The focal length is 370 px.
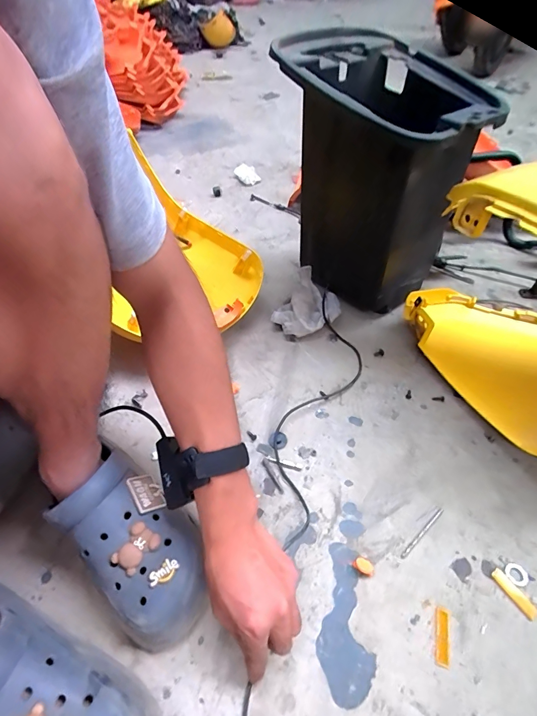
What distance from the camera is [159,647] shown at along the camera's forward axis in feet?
1.185

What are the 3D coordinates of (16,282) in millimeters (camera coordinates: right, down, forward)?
(-131, -39, 192)

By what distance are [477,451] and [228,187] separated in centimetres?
83.7

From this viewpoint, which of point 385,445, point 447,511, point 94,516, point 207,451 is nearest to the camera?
point 207,451

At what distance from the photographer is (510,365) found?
1.907ft

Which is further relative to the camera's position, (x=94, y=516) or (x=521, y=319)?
(x=521, y=319)

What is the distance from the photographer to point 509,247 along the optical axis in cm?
79.1

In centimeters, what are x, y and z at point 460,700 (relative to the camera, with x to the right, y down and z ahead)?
(17.5, 31.1, 33.7)

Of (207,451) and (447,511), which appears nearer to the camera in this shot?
(207,451)

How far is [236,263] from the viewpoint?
0.694 meters

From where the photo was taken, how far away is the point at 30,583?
1.308ft

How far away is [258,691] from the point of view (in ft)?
1.125

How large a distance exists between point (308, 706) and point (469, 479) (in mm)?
306

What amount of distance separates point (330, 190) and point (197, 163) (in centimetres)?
67.8

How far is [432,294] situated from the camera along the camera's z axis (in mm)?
620

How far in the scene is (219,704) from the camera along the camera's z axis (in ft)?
1.103

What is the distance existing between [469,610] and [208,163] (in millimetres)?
1144

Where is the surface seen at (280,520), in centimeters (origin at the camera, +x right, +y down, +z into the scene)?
(1.4, 19.6, 44.6)

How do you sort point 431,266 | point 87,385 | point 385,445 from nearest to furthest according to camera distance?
point 87,385 → point 385,445 → point 431,266

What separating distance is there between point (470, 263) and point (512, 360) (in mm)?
236

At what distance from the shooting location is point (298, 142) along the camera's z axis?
1.101 metres

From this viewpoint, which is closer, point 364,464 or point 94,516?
point 94,516

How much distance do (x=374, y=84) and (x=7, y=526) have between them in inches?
31.61
